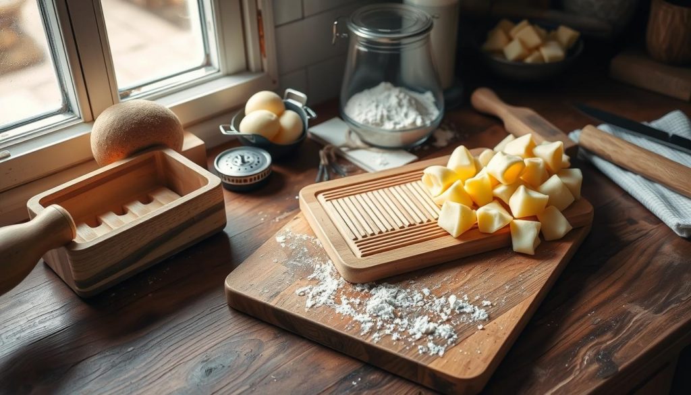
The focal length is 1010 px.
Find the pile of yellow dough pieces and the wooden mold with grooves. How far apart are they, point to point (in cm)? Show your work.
Pile of yellow dough pieces: pixel (505, 190), depth ~ 109.0 cm
Wooden mold with grooves: pixel (395, 223), depth ~ 109.8 cm
Difference across the image ~ 12.3 cm
Depth difference = 109.8 - 109.0 = 0.8 cm
Distance = sqrt(difference across the image**2 + depth difference**2) = sqrt(12.3**2 + 0.8**2) = 12.3 cm
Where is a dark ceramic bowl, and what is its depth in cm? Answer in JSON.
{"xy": [265, 143], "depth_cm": 121.2}
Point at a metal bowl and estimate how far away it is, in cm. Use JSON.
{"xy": [530, 67], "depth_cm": 136.3}
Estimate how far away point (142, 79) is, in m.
1.224
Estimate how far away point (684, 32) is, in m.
1.362
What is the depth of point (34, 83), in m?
1.133
